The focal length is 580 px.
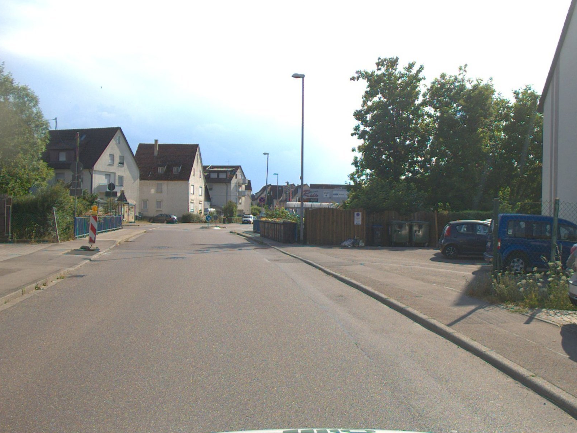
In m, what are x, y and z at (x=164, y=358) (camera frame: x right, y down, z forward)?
(-1.44, 1.56, 6.78)

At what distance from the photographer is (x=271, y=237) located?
33963mm

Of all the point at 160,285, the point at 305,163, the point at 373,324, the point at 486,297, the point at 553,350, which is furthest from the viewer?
the point at 305,163

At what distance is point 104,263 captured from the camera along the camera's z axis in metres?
18.9

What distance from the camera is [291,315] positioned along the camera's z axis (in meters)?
9.39

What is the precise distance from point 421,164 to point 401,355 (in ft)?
113

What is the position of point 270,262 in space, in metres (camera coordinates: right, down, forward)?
(-0.61, 1.44, 19.22)

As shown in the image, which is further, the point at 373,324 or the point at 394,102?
the point at 394,102

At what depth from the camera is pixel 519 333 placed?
24.9 ft

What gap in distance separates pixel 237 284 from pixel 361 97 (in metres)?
32.6

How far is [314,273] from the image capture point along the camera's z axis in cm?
1586

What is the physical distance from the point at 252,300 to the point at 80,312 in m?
3.06

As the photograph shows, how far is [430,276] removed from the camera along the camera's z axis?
14632mm

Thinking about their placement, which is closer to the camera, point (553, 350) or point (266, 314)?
point (553, 350)

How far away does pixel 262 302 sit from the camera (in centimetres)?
1079

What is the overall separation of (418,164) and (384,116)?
5420mm

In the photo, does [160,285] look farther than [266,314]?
Yes

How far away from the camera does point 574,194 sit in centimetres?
2465

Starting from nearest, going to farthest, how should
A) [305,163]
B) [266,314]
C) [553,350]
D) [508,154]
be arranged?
1. [553,350]
2. [266,314]
3. [305,163]
4. [508,154]

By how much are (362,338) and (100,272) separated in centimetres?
1053

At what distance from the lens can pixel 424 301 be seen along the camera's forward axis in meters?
10.4

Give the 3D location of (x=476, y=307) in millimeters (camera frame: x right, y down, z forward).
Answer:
(3114, 1433, 9604)

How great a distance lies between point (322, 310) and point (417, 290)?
2.64m
